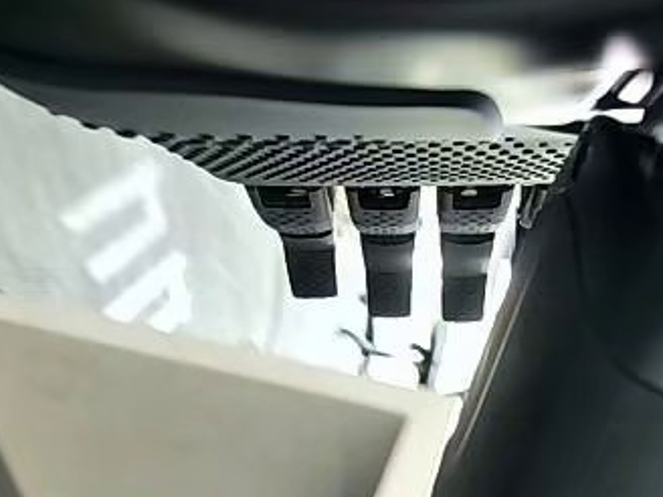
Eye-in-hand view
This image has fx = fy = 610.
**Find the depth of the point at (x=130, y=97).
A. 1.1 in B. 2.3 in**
B.

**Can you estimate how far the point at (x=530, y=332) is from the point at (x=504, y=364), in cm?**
0.6 cm

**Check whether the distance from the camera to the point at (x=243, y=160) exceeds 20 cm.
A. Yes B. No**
B.

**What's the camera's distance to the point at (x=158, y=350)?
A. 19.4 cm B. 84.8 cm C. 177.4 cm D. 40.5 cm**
B.

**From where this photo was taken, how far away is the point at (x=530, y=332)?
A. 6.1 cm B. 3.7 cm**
A.

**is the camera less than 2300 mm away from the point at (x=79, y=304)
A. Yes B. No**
A.

